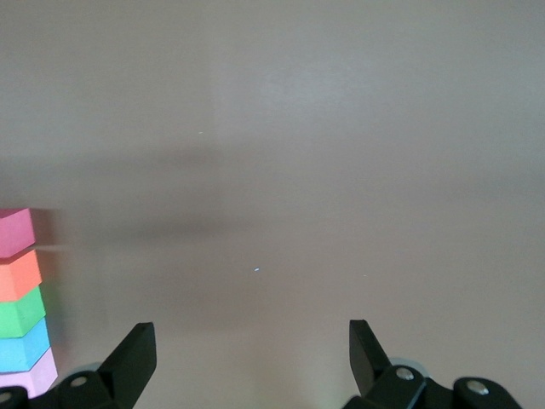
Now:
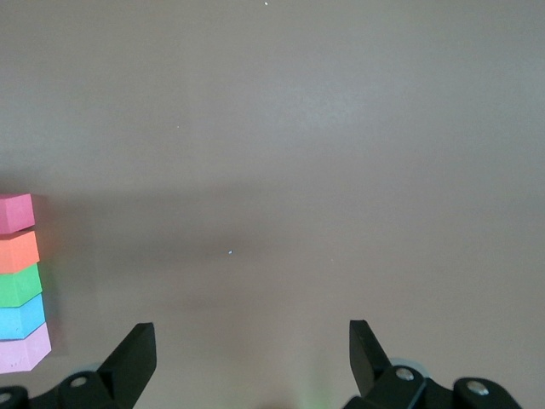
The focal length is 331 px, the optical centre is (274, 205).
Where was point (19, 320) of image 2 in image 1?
[22, 351]
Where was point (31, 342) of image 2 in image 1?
[37, 373]
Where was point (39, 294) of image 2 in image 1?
[42, 318]
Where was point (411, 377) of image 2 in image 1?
on the gripper
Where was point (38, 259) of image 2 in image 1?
[40, 280]
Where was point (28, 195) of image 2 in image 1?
[26, 210]
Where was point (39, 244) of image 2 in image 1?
[41, 263]
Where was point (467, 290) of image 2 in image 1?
[501, 304]
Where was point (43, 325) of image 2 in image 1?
[47, 351]
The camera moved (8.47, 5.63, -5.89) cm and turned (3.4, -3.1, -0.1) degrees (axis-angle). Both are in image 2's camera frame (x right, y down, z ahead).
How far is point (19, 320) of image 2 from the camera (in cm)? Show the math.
Same point in image 1: (22, 351)
Lens distortion: small
Corrected for the turn = (22, 351) rotated by (-3.4, 3.1, 0.1) degrees = (42, 368)
Parallax in y = 368 - 320 = 48 px
Pixels from centre = 368 - 205 = 163 px
Depth = (focal length * move down - pixels from centre * move ahead) / parallax = (331 * 5.63 - 163 * (-5.89)) / 48 = (1863.53 - (-960.07)) / 48 = 2823.6 / 48 = 58.8 cm
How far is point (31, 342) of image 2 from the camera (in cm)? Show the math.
Same point in image 1: (37, 373)
Lens distortion: small
Corrected for the turn = (37, 373) rotated by (-3.4, 3.1, 0.1) degrees = (56, 391)
Parallax in y = 391 - 342 = 49 px
Pixels from centre = 391 - 205 = 186 px
Depth = (focal length * move down - pixels from centre * move ahead) / parallax = (331 * 5.63 - 186 * (-5.89)) / 49 = (1863.53 - (-1095.54)) / 49 = 2959.07 / 49 = 60.4 cm
